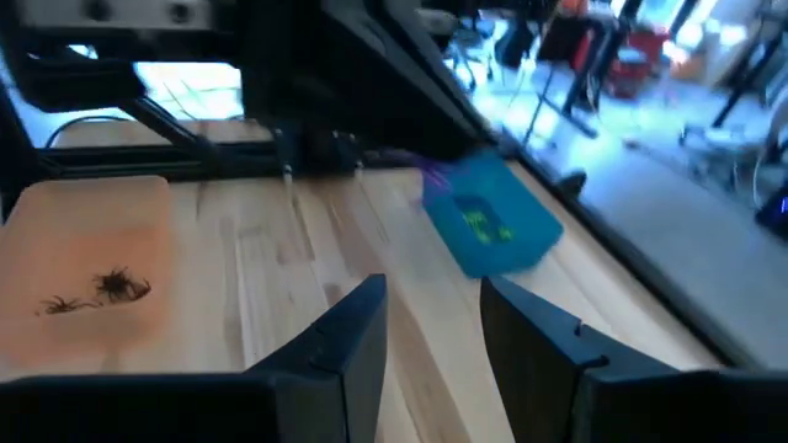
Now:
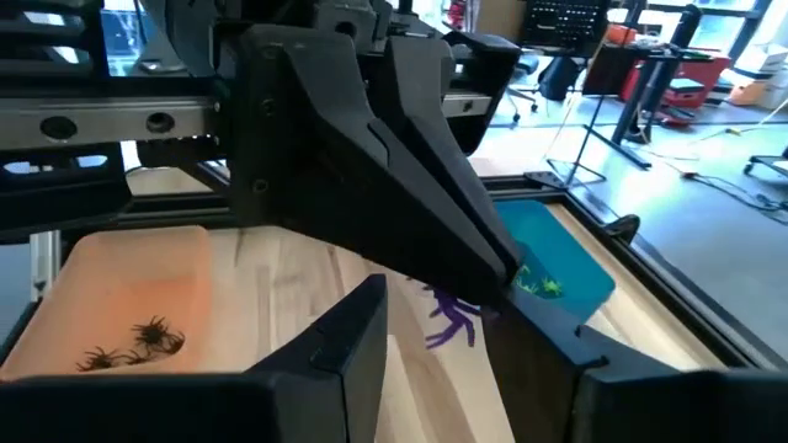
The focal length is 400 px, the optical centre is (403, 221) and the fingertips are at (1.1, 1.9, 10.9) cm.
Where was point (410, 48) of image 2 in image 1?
out of view
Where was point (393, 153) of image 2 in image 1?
[388, 45]
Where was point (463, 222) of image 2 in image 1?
[444, 99]
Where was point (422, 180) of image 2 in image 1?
[409, 68]
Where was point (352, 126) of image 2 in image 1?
[351, 20]
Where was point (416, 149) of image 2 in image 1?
[404, 44]
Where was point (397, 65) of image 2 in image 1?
out of view
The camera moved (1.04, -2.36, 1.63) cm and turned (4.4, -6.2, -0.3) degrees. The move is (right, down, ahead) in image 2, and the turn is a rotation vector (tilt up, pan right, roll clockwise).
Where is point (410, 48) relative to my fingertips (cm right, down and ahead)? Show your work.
In image 1: out of view, so can't triangulate
Depth by eye ≈ 12.0 cm
Right of the camera = (x - centre x) · depth / focal length = (410 - 403) · 12.0 / 400 = 0.2 cm
Down from the camera = (y - centre y) · depth / focal length = (48 - 221) · 12.0 / 400 = -5.2 cm
From the fingertips = (right, down, depth) - fingertips = (0.2, -5.2, 12.0) - (1.1, 1.9, 10.9) = (-0.9, -7.1, 1.1) cm
Would closing now pinch that exact spot? no
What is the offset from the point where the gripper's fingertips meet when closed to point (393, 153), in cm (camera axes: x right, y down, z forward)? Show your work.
In image 1: (388, 45)
Lens distortion: small
With the camera's turn undone = (388, 45) rotated by (-4.4, 6.2, 0.3) degrees = (432, 80)
Shift in y = 80 - 153 = -73 px
Pixels from centre = 80 - 221 = -141 px
Depth = (focal length · move down - pixels from centre · move ahead) / shift = (400 · (-2.36) - (-141) · 1.63) / (-73) = (-944 - (-229.83)) / (-73) = -714.17 / (-73) = 9.8 cm
Right of the camera = (x - centre x) · depth / focal length = (393 - 403) · 9.8 / 400 = -0.2 cm
Down from the camera = (y - centre y) · depth / focal length = (153 - 221) · 9.8 / 400 = -1.7 cm
From the fingertips = (right, down, depth) - fingertips = (-0.2, -1.7, 9.8) - (1.1, 1.9, 10.9) = (-1.3, -3.6, -1.1) cm
Would closing now pinch that exact spot? no
